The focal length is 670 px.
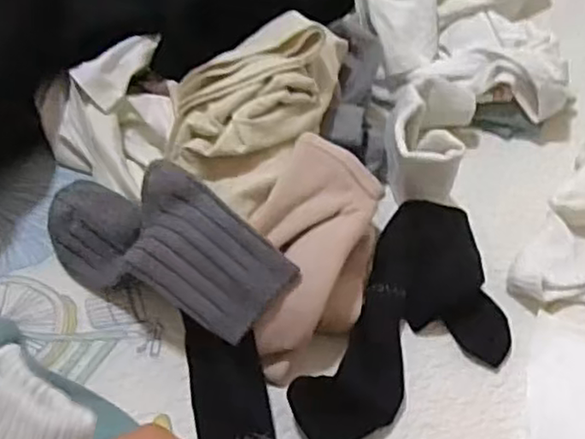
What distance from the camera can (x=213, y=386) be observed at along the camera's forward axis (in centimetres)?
49.0

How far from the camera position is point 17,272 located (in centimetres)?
55.0

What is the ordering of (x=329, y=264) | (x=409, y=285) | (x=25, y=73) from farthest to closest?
(x=25, y=73) → (x=409, y=285) → (x=329, y=264)

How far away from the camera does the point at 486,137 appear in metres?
0.68

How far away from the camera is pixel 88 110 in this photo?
0.60 metres

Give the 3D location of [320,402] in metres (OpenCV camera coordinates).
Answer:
(0.020, 0.130, 0.473)

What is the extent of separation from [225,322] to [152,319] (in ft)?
0.29

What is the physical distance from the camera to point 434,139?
1.870 feet

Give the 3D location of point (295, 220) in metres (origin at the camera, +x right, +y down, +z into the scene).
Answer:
(0.003, 0.001, 0.513)

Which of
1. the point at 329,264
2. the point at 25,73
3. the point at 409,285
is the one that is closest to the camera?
the point at 329,264

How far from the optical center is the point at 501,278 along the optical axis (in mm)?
576

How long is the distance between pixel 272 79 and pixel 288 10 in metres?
0.10

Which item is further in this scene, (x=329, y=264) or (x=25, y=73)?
(x=25, y=73)

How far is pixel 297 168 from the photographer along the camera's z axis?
52.6 cm

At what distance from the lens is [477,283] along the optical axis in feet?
1.80

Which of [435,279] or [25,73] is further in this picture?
[25,73]

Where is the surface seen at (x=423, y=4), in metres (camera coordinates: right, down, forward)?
(0.133, -0.219, 0.692)

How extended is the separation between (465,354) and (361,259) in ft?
0.36

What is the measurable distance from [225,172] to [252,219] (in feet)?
0.18

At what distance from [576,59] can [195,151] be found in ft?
1.59

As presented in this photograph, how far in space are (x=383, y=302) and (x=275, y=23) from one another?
267mm

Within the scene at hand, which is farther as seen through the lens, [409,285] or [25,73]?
[25,73]

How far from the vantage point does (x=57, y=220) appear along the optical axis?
1.824 feet
